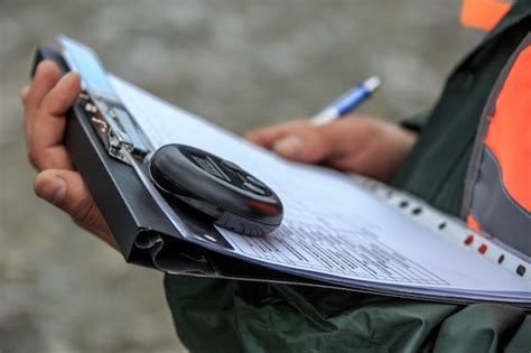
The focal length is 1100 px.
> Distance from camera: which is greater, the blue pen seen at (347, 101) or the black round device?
blue pen
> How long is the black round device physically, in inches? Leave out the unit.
2.9
